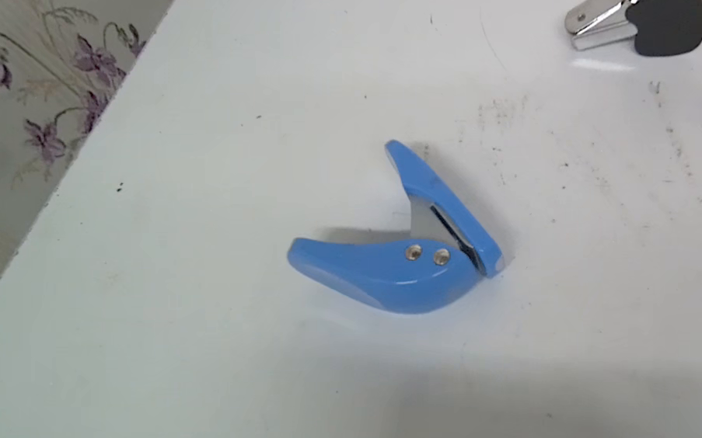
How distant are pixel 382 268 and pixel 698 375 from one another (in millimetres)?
101

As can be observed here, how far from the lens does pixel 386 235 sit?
0.203 m

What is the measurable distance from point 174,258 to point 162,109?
9.7cm

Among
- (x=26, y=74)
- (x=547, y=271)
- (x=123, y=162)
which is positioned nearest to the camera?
(x=547, y=271)

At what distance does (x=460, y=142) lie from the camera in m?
0.214

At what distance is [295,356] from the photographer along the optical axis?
19.1 centimetres

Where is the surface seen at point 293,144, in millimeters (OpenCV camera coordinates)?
(-22, -31, 253)

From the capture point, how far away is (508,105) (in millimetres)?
215

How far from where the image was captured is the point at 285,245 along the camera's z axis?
0.221 metres

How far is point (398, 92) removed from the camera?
245 mm

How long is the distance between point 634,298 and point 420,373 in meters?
0.073

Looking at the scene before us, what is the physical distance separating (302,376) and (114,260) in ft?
0.366

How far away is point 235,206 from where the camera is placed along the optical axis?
0.245 metres

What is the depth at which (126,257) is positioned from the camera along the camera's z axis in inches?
10.04

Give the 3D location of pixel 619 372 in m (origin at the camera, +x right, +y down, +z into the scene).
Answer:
(0.080, 0.043, 0.140)

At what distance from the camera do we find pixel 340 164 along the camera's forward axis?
0.234 meters

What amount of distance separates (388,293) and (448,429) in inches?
1.71

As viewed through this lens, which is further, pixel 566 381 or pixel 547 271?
pixel 547 271

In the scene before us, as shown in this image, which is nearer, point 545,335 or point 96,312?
point 545,335

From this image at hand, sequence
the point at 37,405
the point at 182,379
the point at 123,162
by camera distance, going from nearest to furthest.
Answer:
the point at 182,379, the point at 37,405, the point at 123,162

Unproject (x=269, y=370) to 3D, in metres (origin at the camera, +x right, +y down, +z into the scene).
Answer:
(-0.026, 0.049, 0.192)

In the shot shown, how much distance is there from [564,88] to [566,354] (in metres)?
0.111

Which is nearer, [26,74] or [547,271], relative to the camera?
[547,271]
